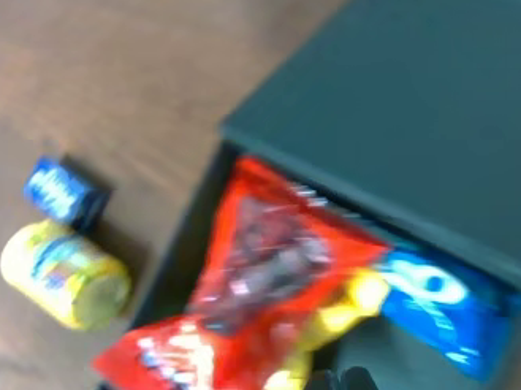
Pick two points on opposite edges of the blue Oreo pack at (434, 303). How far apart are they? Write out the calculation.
True size ≈ 6.8 cm
Edges: (386, 279), (502, 337)
Size in the image = √((502 - 386)² + (337 - 279)²) = 130 px
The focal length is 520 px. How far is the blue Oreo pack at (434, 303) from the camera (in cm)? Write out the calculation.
Depth = focal length × true size / size in the image = 520 × 6.8 / 130 = 27.2 cm
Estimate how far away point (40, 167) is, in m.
0.453
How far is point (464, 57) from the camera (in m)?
0.304
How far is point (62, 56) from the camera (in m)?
0.504
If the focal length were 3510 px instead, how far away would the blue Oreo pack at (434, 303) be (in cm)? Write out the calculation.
Depth = focal length × true size / size in the image = 3510 × 6.8 / 130 = 183.6 cm
